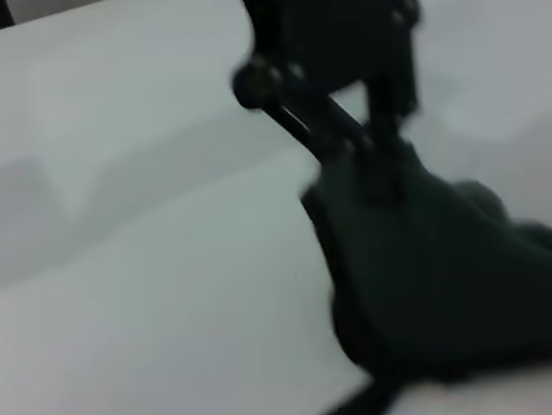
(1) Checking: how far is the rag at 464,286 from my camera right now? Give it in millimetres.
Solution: 354
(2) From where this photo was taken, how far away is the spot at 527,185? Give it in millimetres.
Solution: 447
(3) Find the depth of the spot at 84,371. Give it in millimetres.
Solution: 395
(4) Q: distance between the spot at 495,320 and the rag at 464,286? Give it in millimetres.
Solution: 18
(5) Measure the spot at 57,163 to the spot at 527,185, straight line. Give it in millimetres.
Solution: 272
